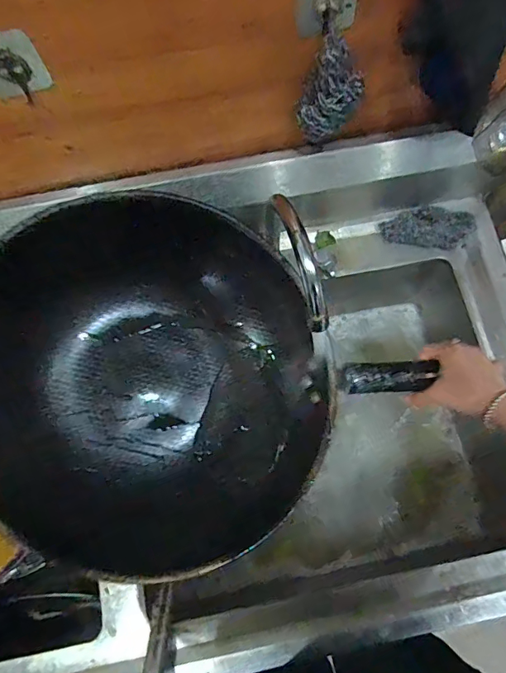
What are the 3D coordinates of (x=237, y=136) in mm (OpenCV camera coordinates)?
(-16, -228, 558)

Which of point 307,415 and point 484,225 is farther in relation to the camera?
point 484,225

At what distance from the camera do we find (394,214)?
66.6 cm

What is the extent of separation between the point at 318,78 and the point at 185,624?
0.604 metres

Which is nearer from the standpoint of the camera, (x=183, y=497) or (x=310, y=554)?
(x=183, y=497)

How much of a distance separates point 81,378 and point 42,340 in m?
0.051

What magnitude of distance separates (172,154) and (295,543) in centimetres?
57.2

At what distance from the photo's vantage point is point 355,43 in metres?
0.467

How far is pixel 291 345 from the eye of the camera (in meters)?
0.526

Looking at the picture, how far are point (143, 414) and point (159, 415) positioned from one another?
0.018 meters

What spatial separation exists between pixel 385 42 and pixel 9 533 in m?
0.548

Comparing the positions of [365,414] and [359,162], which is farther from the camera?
[365,414]

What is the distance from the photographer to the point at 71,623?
519 millimetres

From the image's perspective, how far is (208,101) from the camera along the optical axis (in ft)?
1.697

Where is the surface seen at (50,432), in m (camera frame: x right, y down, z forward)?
(-0.195, 0.095, 0.451)

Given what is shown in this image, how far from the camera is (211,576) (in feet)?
2.170

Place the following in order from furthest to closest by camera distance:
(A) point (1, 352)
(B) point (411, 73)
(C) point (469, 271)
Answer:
(C) point (469, 271), (B) point (411, 73), (A) point (1, 352)

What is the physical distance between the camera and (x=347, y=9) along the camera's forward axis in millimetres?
443

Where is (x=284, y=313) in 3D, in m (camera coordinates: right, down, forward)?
(0.036, -0.024, 0.524)

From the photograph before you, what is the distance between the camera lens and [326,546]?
694 mm

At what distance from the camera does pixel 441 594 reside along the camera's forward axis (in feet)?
1.675

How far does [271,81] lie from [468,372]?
0.363 m

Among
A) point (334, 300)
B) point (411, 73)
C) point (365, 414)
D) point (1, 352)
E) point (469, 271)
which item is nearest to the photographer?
point (1, 352)
